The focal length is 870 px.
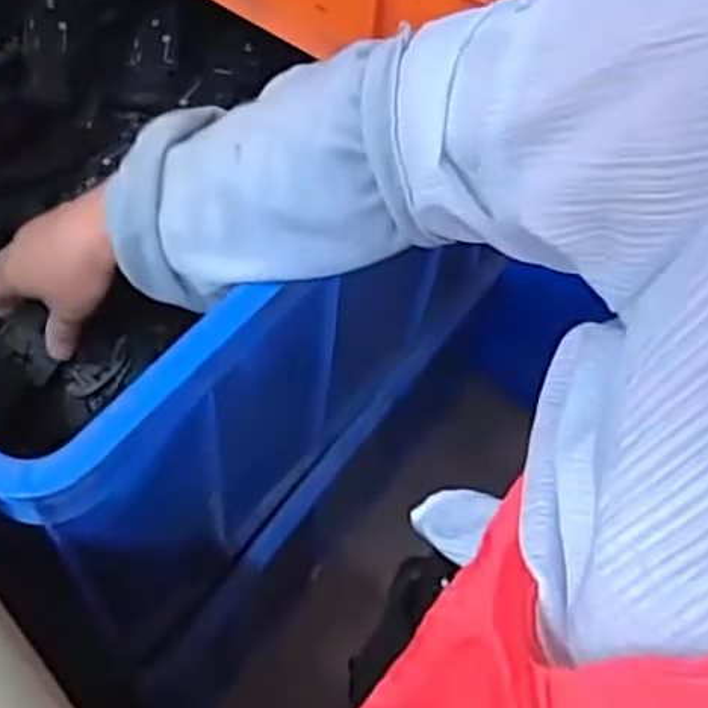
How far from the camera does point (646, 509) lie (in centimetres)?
25.9

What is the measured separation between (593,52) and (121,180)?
0.291 metres

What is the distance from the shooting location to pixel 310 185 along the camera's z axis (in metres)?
0.400

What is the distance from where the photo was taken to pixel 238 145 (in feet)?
1.397

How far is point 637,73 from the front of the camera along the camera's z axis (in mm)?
244

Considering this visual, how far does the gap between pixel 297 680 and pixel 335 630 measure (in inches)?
2.61

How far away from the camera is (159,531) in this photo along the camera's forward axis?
1.827 feet

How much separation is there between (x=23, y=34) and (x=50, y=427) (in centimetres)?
33.8

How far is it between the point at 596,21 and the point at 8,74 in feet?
1.858

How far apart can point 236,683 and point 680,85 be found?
2.765 feet

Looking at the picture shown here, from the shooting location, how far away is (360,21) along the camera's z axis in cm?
48.2

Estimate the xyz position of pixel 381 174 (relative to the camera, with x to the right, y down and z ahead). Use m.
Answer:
(0.012, -0.082, 0.386)

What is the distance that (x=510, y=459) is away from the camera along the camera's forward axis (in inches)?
43.99

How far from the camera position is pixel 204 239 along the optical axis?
0.441 meters

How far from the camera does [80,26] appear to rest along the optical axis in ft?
2.268

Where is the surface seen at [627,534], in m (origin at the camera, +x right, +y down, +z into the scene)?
(0.073, 0.046, 0.265)

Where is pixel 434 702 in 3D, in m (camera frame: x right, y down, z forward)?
(0.032, 0.144, 0.422)
